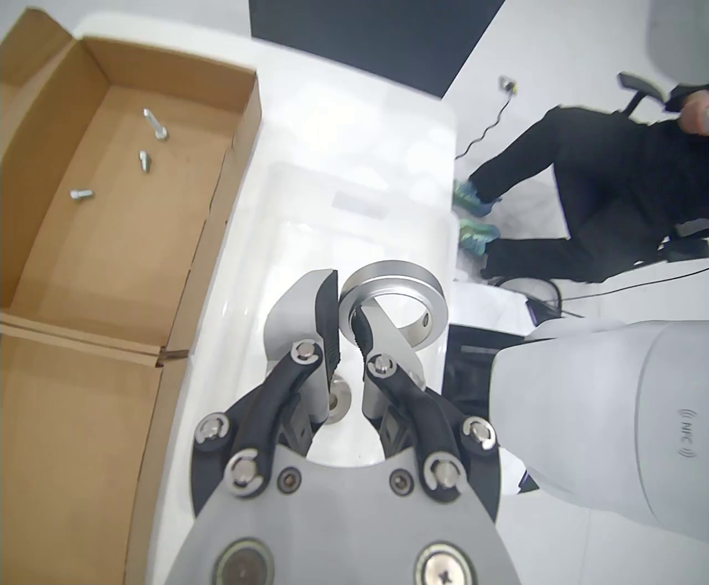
Between pixel x=468, y=229 and pixel x=498, y=384, the one lying at greater depth is pixel x=468, y=229.
Looking through the camera, pixel x=167, y=264 is about 11.6 inches away.
The camera is separated from pixel x=523, y=72 by 63.5 inches.
A straight line from pixel x=415, y=44 to pixel x=498, y=384 would be 43.0 inches long.
From the viewpoint of this photo, pixel x=504, y=86 is 60.7 inches away.
Between pixel x=306, y=337 and pixel x=415, y=44, the one lying at greater depth is pixel x=415, y=44.
